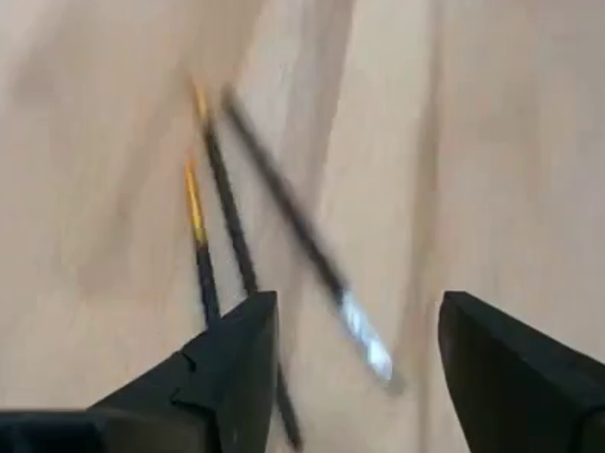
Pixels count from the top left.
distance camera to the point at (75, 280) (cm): 17.5
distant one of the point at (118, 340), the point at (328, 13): point at (328, 13)
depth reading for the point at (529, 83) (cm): 25.0
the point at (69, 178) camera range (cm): 19.6
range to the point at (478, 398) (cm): 8.4
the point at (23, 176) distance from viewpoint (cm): 19.4
